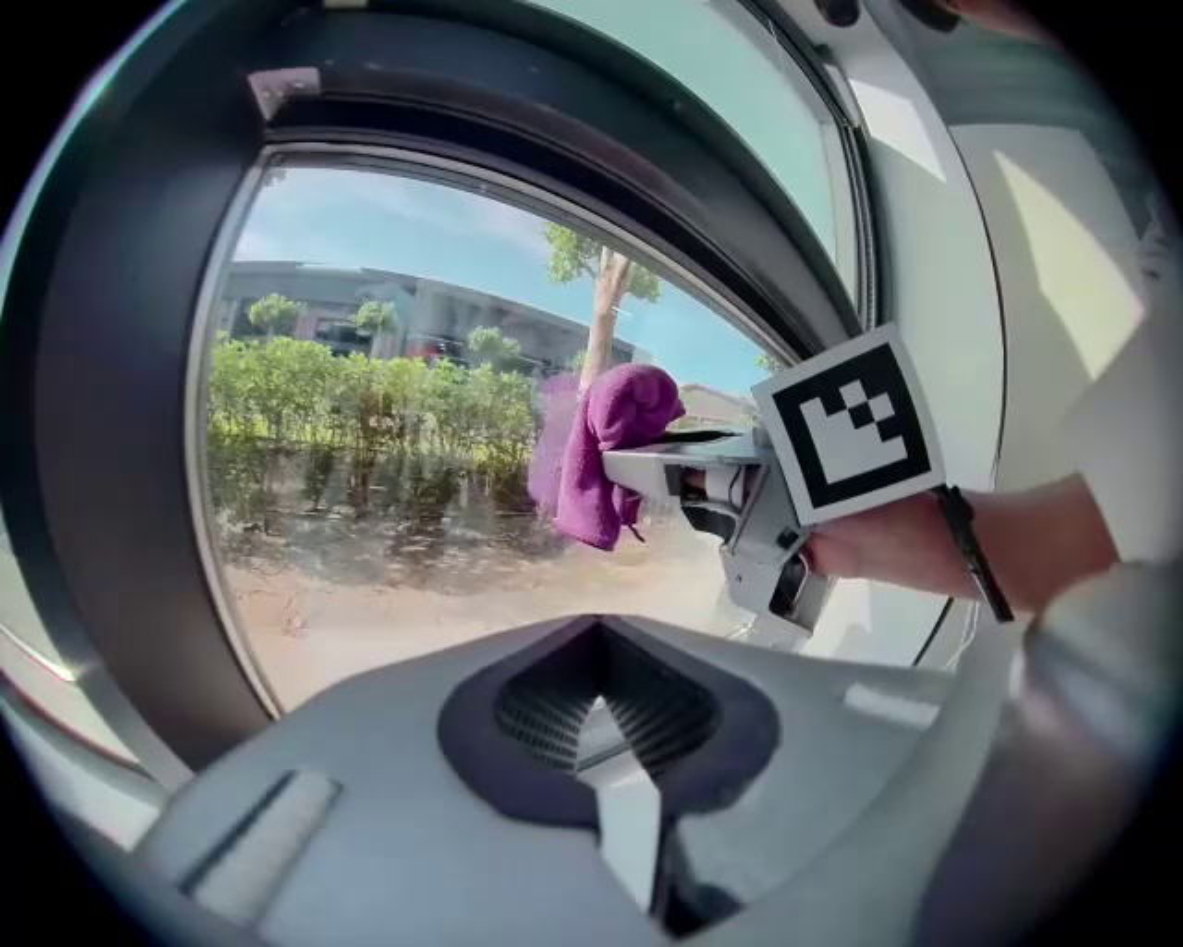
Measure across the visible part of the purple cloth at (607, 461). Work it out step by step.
Physical size ~ 14.5 cm
Edge pixels: (575, 536), (649, 365)
Size in pixels = sqrt((649 - 575)**2 + (536 - 365)**2) = 186 px
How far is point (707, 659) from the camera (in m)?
0.067
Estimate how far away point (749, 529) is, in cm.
13.2
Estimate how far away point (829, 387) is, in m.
0.091
